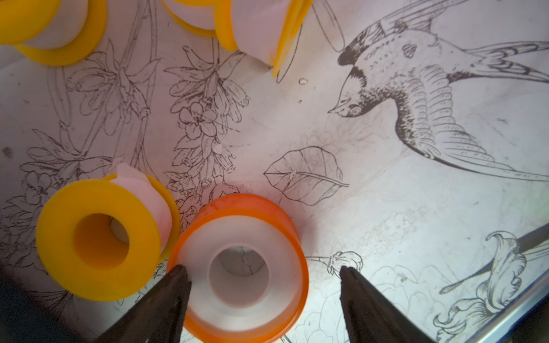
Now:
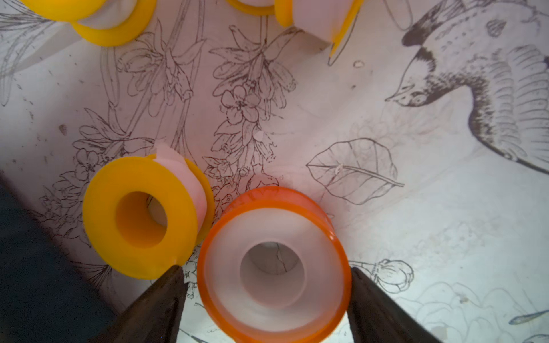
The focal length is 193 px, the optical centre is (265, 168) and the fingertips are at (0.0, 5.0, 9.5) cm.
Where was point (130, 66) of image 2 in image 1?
[82, 85]
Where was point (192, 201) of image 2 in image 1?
[154, 219]
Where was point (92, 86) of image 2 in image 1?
[39, 106]
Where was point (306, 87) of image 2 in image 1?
[258, 103]
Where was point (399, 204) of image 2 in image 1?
[346, 202]
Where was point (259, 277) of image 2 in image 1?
[230, 281]
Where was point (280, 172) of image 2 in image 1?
[240, 181]
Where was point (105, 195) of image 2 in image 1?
[61, 221]
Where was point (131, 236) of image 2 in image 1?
[91, 259]
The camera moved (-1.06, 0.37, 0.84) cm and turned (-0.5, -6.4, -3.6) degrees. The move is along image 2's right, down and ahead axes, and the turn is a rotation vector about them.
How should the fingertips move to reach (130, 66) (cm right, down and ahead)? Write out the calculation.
Match in image 1: (82, 85)
Lens distortion: small, but non-square pixels can throw off triangulation
Depth ≈ 10.7 cm
Right of the camera ≈ -7.5 cm
Down from the camera ≈ -5.3 cm
From the fingertips = (right, down, depth) − fingertips = (-7.5, -5.3, 10.7) − (0.0, 5.0, 9.5) = (-7.5, -10.3, 1.2) cm
Between the fingers? no
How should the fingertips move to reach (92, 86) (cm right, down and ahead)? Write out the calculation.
Match in image 1: (39, 106)
Lens distortion: small, but non-square pixels can throw off triangulation
Depth ≈ 11.0 cm
Right of the camera ≈ -9.9 cm
Down from the camera ≈ -4.4 cm
From the fingertips = (right, down, depth) − fingertips = (-9.9, -4.4, 11.0) − (0.0, 5.0, 9.5) = (-9.9, -9.4, 1.5) cm
Between the fingers? no
